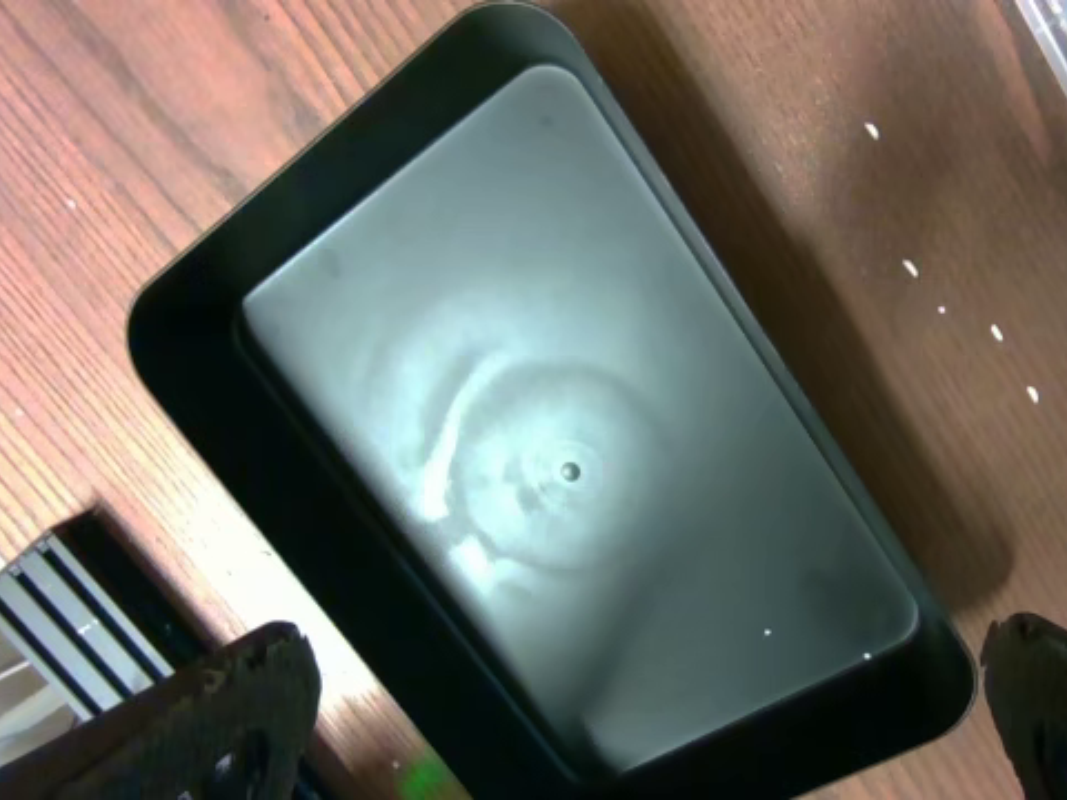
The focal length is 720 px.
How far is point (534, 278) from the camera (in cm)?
25.8
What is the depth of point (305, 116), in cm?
25.7
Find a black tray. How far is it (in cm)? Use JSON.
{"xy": [463, 370], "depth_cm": 27.0}
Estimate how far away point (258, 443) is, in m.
0.269
